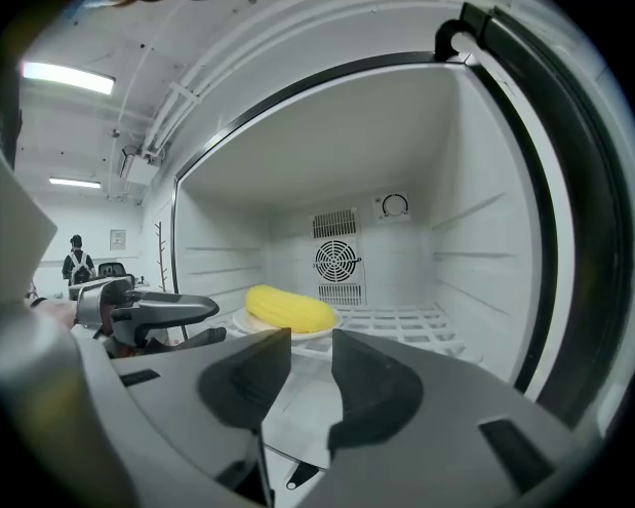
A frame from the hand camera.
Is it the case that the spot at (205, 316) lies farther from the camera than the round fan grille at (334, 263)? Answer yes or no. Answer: No.
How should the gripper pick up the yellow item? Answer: Grip it gently around its middle.
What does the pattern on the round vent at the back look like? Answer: Dark slots arranged in rings.
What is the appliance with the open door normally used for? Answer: It is normally used to keep food and drinks cold.
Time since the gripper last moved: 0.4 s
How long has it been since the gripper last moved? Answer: 0.4 seconds
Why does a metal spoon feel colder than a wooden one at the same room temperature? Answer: Metal conducts heat away from your hand faster than wood does.
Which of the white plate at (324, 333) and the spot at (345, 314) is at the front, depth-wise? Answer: The white plate at (324, 333).
